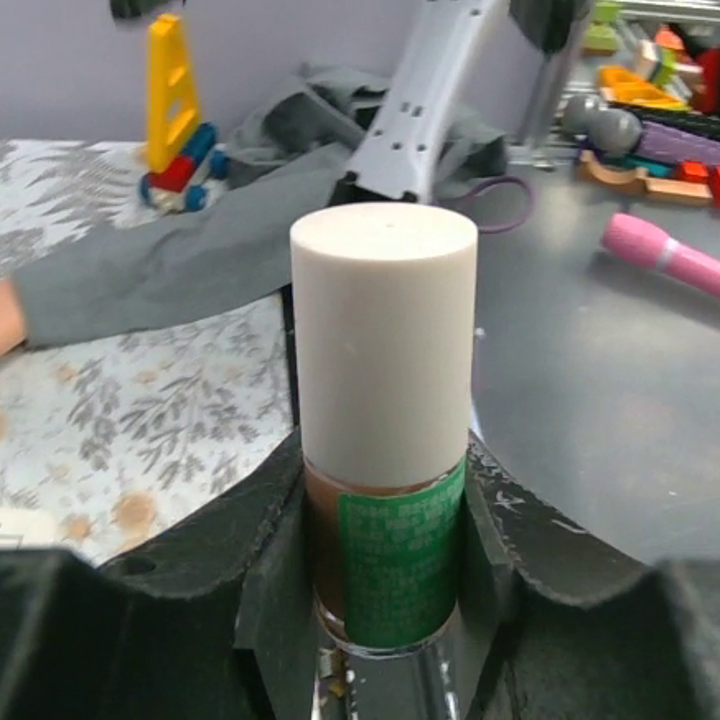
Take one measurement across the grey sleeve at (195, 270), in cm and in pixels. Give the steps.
Actual span ~ 9.2 cm
Opposite edges: (175, 216), (211, 313)
Span in pixels = sqrt((211 - 175)**2 + (313 - 216)**2) = 103 px
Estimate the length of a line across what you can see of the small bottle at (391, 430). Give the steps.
Actual span ~ 2.3 cm
Opposite edges: (302, 430), (468, 430)
Span in pixels = 468 - 302 = 166 px
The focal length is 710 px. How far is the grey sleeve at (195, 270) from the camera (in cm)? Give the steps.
Distance = focal length * actual span / span in pixels = 710 * 9.2 / 103 = 63.4 cm
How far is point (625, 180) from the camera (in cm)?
83.0
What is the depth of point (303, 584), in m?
0.11
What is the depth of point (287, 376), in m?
0.59
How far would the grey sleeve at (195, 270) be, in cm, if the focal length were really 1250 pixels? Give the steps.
Distance = focal length * actual span / span in pixels = 1250 * 9.2 / 103 = 111.7 cm
